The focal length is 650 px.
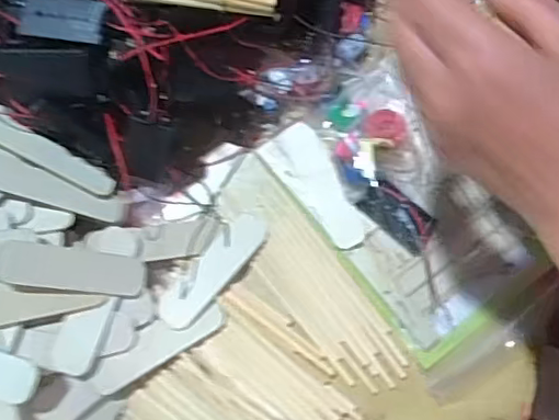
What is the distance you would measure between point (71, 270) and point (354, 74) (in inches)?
10.40

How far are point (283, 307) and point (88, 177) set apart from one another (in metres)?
0.175

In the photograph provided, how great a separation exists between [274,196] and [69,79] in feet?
0.582

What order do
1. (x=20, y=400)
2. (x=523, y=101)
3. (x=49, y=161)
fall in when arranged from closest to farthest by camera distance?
(x=523, y=101) < (x=20, y=400) < (x=49, y=161)

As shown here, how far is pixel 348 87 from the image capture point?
51.8cm

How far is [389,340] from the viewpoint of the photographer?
497 millimetres

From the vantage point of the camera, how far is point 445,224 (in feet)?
1.662

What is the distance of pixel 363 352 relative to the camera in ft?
1.620

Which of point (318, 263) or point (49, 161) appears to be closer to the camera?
point (49, 161)

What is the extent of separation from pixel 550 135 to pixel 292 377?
285mm

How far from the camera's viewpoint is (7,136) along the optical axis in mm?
447

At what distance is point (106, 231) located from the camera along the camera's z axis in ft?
1.541

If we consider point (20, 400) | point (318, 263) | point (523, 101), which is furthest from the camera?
point (318, 263)

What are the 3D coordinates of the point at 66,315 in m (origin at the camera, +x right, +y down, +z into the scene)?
(-0.141, 0.070, 0.433)

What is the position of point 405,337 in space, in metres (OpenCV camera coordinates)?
(0.095, 0.096, 0.498)

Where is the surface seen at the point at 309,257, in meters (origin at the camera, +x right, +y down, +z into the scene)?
(0.023, 0.036, 0.504)

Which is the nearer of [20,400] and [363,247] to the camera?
[20,400]

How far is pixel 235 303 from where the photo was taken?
489 mm

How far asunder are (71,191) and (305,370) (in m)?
0.213

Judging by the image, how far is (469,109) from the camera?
0.888ft

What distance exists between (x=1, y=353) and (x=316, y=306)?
0.222 meters

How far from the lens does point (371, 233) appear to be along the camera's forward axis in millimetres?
504
